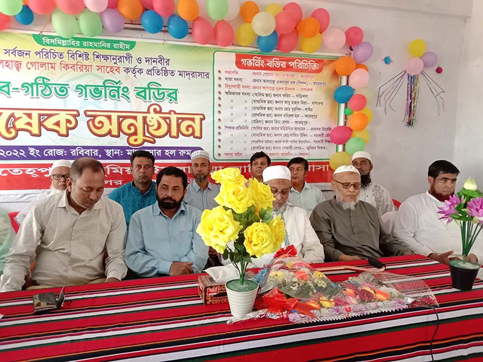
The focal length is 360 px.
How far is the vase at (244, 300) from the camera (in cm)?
138.0
